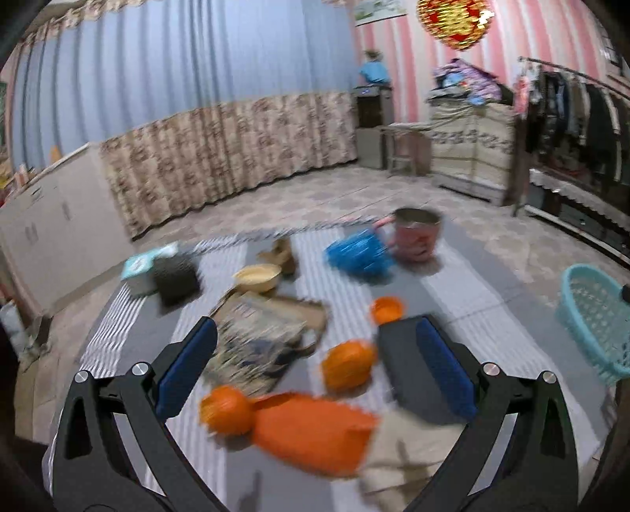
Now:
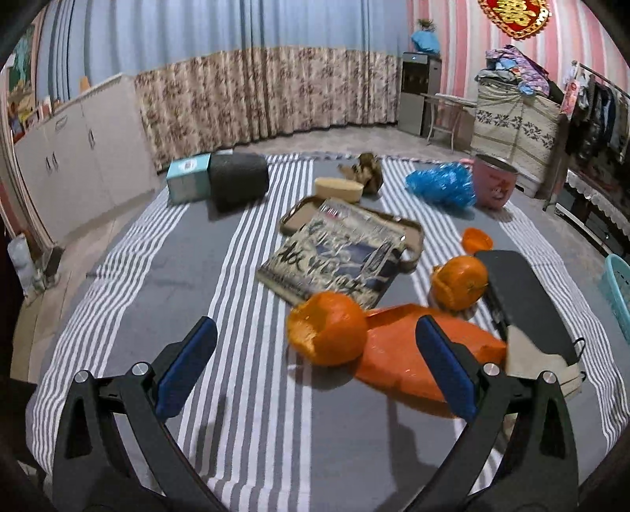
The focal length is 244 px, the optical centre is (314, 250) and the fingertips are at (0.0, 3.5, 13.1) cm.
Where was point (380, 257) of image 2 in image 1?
[277, 348]
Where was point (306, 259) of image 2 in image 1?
[220, 354]
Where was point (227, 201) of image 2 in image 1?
[172, 296]
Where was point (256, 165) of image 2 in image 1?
[188, 265]
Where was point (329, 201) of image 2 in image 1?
[244, 295]
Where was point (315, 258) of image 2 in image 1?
[226, 353]
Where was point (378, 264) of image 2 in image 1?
[274, 354]
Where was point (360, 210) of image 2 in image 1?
[268, 301]
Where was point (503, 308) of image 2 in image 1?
[394, 384]
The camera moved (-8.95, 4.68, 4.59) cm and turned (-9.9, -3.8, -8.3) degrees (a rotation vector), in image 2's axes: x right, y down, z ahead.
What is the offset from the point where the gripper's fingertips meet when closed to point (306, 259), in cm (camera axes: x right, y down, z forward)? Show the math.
Match in image 1: (220, 354)
Lens distortion: too large to triangulate
Depth by eye ~ 20.1 cm
Right of the camera = (x - centre x) * depth / focal length = (306 - 314) * 20.1 / 244 = -0.7 cm
Down from the camera = (y - centre y) * depth / focal length = (259 - 250) * 20.1 / 244 = 0.7 cm
Offset = (right, down, depth) - fingertips = (-0.7, 0.7, 20.1) - (0.0, 3.5, 13.1) = (-0.7, -2.8, 7.0) cm
Between the fingers? no
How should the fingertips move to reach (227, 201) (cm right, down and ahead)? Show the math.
Match in image 1: (172, 296)
Lens distortion: too large to triangulate
Depth by eye ~ 28.5 cm
Right of the camera ~ -10.8 cm
Down from the camera ~ -6.1 cm
Offset = (right, down, depth) - fingertips = (-10.8, -6.1, 28.5) - (0.0, 3.5, 13.1) = (-10.8, -9.6, 15.4) cm
Between the fingers? no
